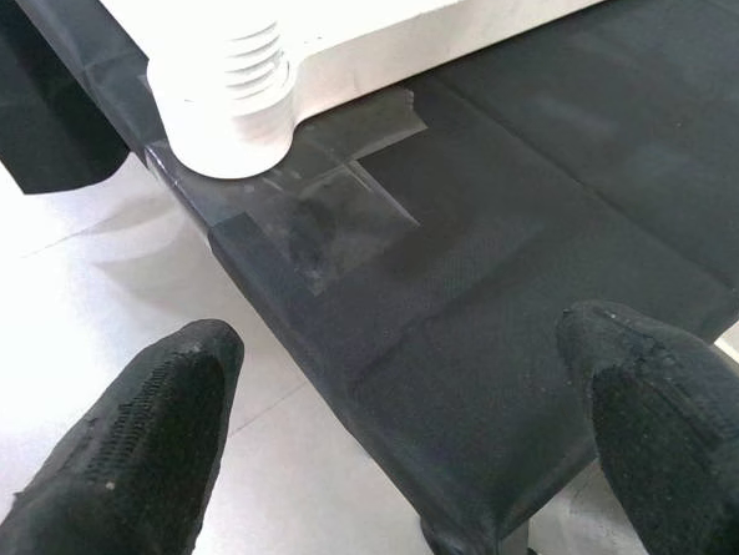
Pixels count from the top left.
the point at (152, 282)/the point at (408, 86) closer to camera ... point at (408, 86)
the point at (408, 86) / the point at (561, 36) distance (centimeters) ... 12.3
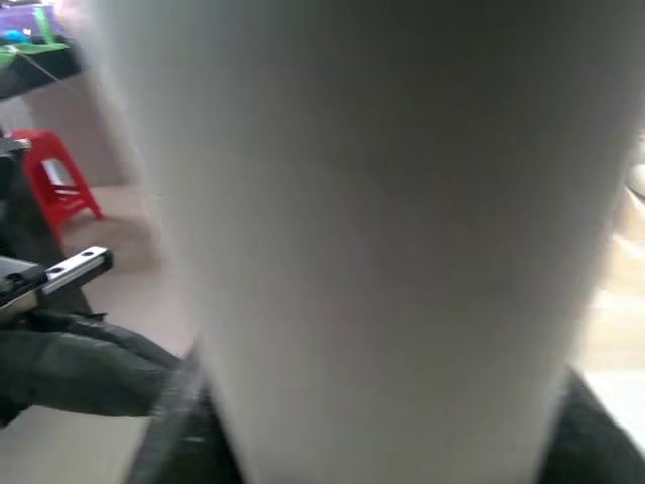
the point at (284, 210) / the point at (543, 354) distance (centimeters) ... 5.3
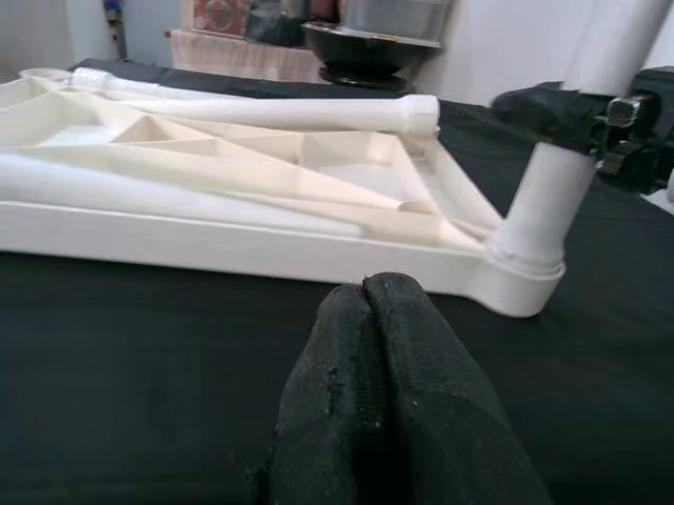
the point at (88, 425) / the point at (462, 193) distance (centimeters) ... 30.0
